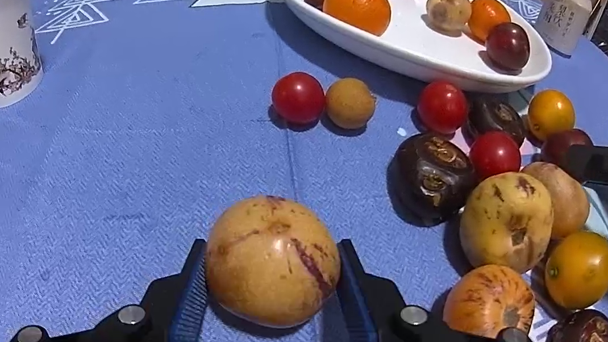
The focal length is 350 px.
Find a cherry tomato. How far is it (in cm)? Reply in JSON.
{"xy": [297, 97], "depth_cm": 17.2}
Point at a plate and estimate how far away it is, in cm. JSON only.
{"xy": [388, 51], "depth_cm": 18.6}
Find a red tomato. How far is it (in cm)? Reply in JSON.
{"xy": [492, 154], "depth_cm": 14.7}
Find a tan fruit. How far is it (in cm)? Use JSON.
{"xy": [508, 215], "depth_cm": 11.1}
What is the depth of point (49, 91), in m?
0.204
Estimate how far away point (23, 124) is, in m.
0.181
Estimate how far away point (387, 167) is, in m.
0.171
